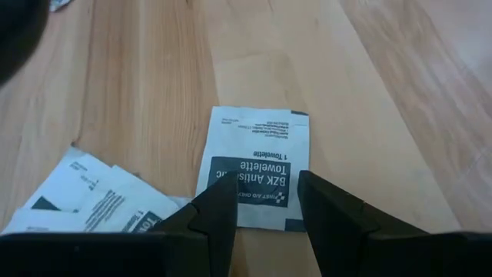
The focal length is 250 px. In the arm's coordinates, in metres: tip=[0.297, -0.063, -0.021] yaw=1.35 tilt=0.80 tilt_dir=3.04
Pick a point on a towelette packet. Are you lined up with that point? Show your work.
Towelette packet: at (255, 173)
Where the gripper would land, going straight down: (270, 184)
Gap right in the picture ~ -0.006 m
Gap up in the picture ~ 0.003 m
Picture right, in the arm's axes = (cos(yaw), sin(yaw)) = (cos(1.35), sin(1.35)) = (0.219, 0.976)
Picture up, in the arm's axes = (-sin(yaw), cos(yaw)) = (-0.976, 0.219)
Move = gap right * picture right + gap up * picture up = -0.006 * (0.219, 0.976) + 0.003 * (-0.976, 0.219) = (-0.004, -0.005) m
Goal = tip + move = (0.297, -0.063) + (-0.004, -0.005) = (0.293, -0.068) m
Length of the move = sqrt((-0.004)**2 + (-0.005)**2) = 0.006 m
Lined up (within 0.02 m)? 0.006 < 0.02, so yes
